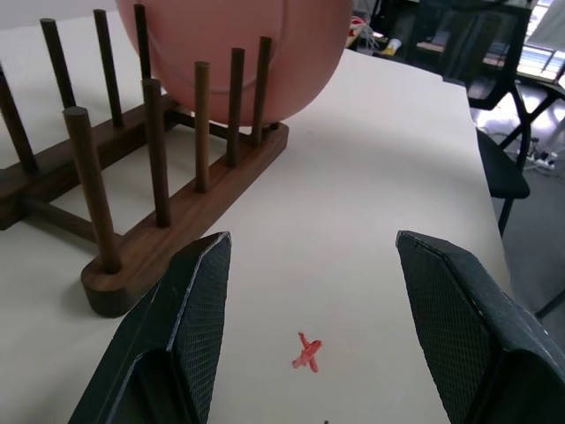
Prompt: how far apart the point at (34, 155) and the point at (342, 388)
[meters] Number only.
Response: 0.229

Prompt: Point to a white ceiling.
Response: Can't see any white ceiling

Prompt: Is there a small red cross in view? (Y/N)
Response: Y

